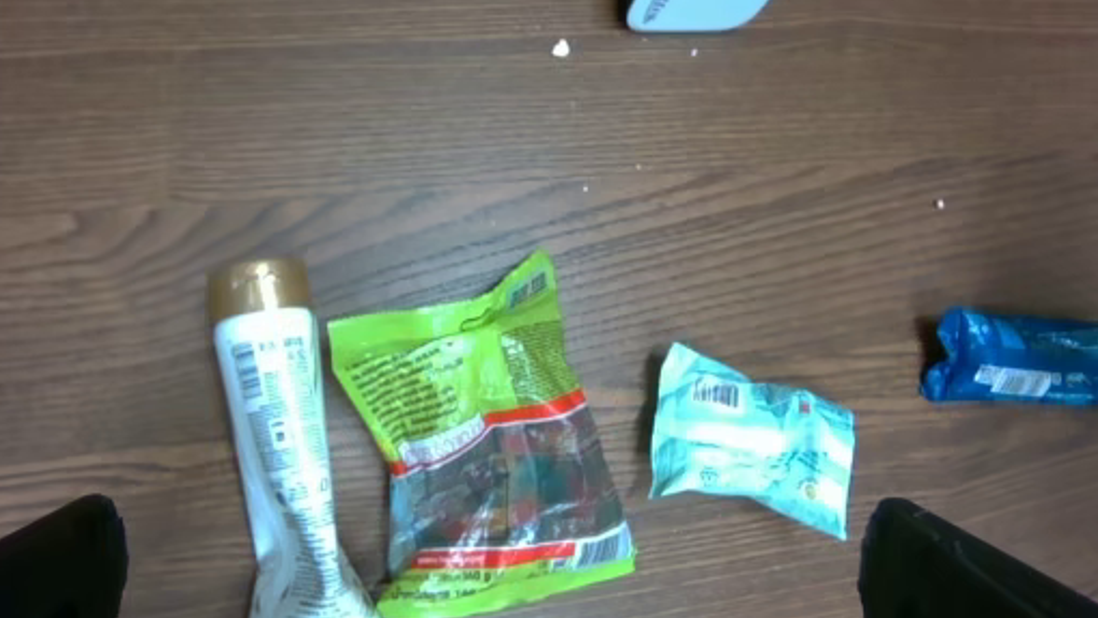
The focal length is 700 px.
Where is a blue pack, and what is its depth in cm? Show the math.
Position in the image: (1023, 360)
Edge pixels: (1045, 401), (1048, 319)
Size in pixels = √((1048 − 1045)² + (401 − 319)²) = 82 px
Real size ≈ 5.1 cm
Depth = focal length × real size ÷ size in pixels = 700 × 5.1 ÷ 82 = 43.5 cm
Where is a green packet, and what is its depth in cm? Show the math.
Position in the image: (511, 532)
Edge pixels: (429, 308), (514, 604)
Size in pixels = √((514 − 429)² + (604 − 308)²) = 308 px
Real size ≈ 15.5 cm
Depth = focal length × real size ÷ size in pixels = 700 × 15.5 ÷ 308 = 35.2 cm
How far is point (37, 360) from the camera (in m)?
0.342
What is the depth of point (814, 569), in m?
0.403
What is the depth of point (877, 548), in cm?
8.5
